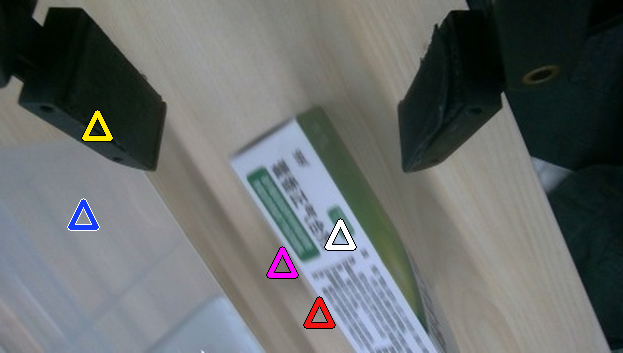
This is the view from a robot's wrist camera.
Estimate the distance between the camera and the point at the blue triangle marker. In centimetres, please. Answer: 23.8 centimetres
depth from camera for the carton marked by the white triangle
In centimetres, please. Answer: 10.2 centimetres
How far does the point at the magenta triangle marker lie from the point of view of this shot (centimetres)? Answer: 22.0 centimetres
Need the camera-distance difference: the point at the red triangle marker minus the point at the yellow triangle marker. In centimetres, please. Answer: 15.4 centimetres
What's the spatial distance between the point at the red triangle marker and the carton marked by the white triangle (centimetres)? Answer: 14.6 centimetres
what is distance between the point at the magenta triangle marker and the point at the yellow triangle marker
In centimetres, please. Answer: 16.6 centimetres
